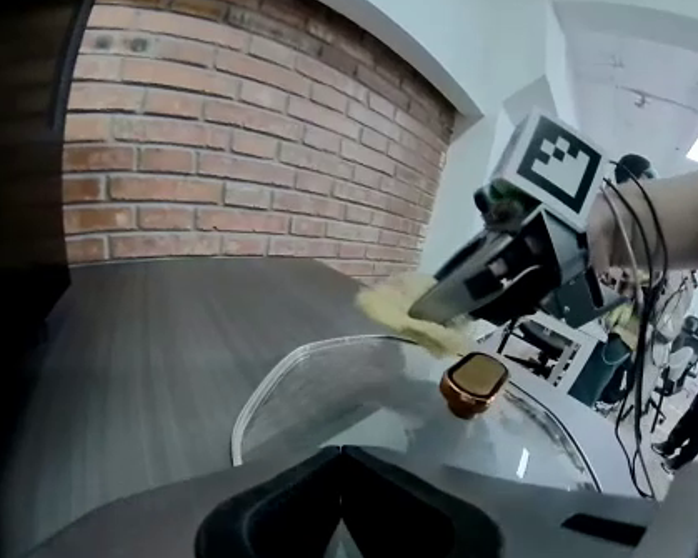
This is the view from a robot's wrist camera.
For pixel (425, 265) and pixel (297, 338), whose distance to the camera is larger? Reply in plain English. Comparing pixel (297, 338) and pixel (425, 265), the more distant object is pixel (425, 265).
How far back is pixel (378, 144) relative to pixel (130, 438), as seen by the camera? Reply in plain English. Pixel (378, 144) sits deeper in the scene than pixel (130, 438), by 66.6 cm.
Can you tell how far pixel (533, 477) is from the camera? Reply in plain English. Relative to the camera, pixel (533, 477) sits at a depth of 13.6 cm.
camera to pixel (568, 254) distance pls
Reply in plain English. From where the picture was taken, pixel (568, 254) is about 13.8 cm away.
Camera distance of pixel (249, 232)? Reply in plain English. From the viewpoint of this photo, pixel (249, 232) is 59.8 cm away.
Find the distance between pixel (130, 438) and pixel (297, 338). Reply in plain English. The real-world distance between pixel (130, 438) and pixel (297, 338) is approximately 19.2 cm.
